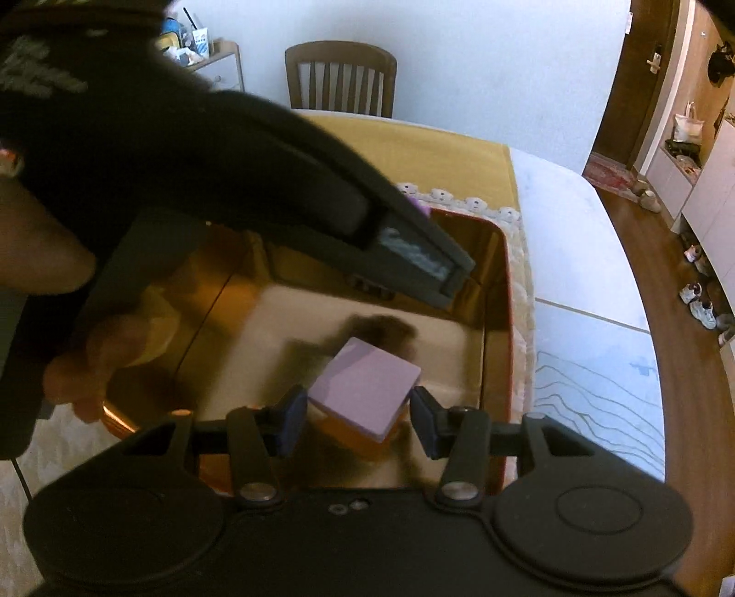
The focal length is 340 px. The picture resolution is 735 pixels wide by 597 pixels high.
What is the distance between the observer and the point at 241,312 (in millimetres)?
231

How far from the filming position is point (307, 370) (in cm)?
20.6

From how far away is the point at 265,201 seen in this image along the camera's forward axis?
6.2 centimetres

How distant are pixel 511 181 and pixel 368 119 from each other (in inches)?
8.62

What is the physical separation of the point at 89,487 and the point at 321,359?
0.168 metres

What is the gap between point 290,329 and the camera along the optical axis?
0.224m

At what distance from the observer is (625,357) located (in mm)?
210

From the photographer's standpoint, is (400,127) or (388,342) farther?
(400,127)

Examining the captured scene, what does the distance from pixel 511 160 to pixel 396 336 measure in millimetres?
307

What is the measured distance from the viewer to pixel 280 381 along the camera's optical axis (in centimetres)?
20.1

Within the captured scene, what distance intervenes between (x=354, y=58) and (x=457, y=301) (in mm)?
945

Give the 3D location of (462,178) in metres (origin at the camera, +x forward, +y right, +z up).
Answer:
(0.335, 0.110, 0.144)

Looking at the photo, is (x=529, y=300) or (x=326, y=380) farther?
(x=529, y=300)

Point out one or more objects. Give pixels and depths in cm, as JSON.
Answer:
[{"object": "wooden chair", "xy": [340, 76], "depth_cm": 90.9}, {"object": "lilac block", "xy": [365, 386], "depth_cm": 14.3}]

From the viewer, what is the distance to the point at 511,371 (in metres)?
0.137

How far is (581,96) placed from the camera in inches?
29.22

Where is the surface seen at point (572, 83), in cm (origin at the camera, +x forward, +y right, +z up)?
(72.3, 65.7, 71.2)

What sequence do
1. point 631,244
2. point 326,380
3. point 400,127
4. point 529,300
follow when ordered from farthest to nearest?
point 631,244
point 400,127
point 529,300
point 326,380
